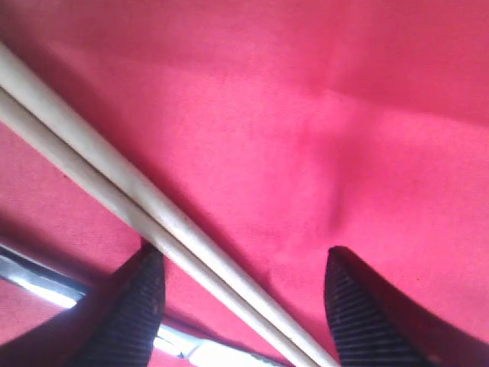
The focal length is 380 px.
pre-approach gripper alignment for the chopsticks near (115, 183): 36 mm to the left, 34 mm up.
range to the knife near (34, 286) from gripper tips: 62 mm.
